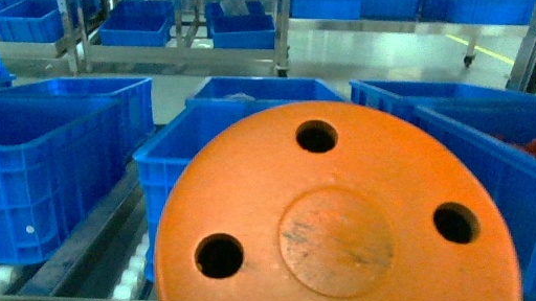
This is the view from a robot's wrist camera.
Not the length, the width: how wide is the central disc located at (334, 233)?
That'd be about 2.1 cm.
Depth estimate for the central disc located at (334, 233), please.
Roughly 7.8 cm from the viewpoint.
